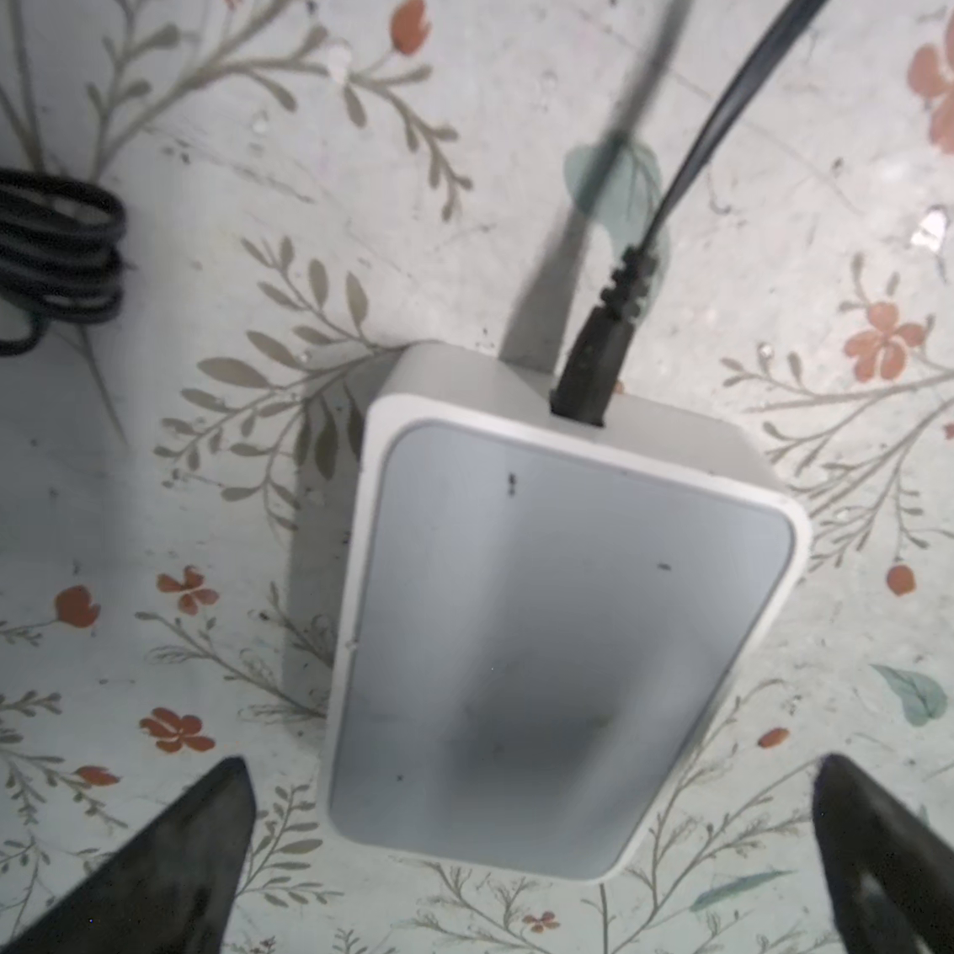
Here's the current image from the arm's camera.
To bring the jaws onto the black power lead at 585,386 vertically in the wrist view, the gripper should travel 2.4 inches up.
The side-to-side move that centers the gripper on the black power lead at 585,386 is 0.3 inches to the right.
From the viewpoint of this photo, the black power lead at 585,386 is 3.3 inches away.
